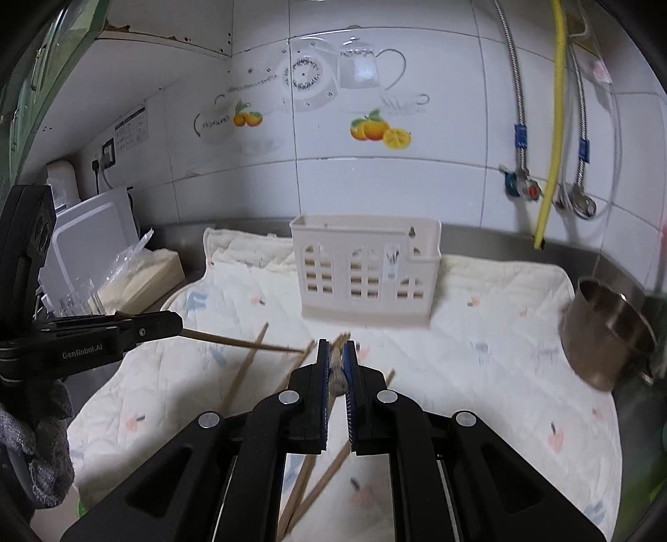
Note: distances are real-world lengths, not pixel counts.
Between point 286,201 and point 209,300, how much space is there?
232 mm

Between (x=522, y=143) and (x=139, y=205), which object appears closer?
(x=522, y=143)

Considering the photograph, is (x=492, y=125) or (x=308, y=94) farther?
(x=308, y=94)

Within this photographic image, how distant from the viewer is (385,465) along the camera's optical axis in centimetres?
18.6

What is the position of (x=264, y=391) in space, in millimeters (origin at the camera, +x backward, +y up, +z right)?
(-269, -124, -78)

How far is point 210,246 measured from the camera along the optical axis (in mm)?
496

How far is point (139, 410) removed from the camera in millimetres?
221

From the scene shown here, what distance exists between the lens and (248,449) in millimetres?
51

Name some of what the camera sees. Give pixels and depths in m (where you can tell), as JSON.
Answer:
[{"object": "steel pot", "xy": [605, 334]}, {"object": "holder", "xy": [365, 275], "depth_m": 0.325}]

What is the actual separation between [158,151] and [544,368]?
2.851ft

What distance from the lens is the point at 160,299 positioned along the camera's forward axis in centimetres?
46.7

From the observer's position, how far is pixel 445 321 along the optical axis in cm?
35.9

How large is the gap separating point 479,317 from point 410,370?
0.541 feet

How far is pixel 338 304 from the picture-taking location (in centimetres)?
35.7

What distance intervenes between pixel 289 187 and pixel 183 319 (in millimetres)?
303

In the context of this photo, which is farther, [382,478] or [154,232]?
[154,232]

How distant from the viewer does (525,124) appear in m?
0.254

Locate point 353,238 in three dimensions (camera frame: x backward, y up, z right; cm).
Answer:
(-30.1, 5.4, 2.4)
